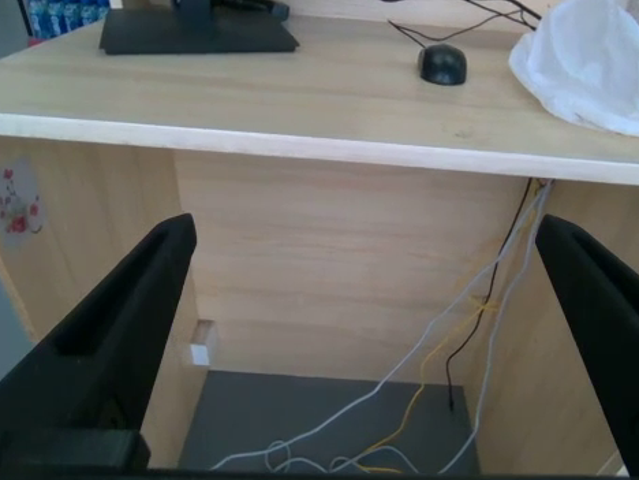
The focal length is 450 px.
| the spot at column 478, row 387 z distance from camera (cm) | 116.6 |
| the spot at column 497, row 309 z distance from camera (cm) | 106.6 |
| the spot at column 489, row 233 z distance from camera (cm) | 97.6 |
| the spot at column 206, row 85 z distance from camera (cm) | 44.9 |
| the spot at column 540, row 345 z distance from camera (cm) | 86.6 |
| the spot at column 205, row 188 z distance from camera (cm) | 95.6 |
